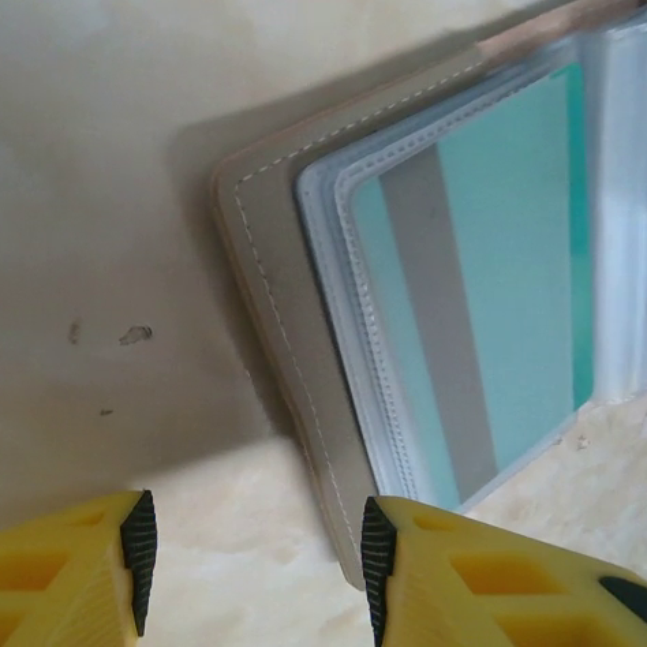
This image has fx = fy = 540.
(1) On which side, left or right, of the fingers is the teal card at x=511, y=265?
Solution: Right
(2) Tell me whether the jaws would still fall short of the teal card at x=511, y=265 once pushed 0.92 inches along their axis.
Solution: Yep
(3) Is the card holder at x=265, y=306 less than 3 inches away from the gripper tips or not?
Solution: Yep
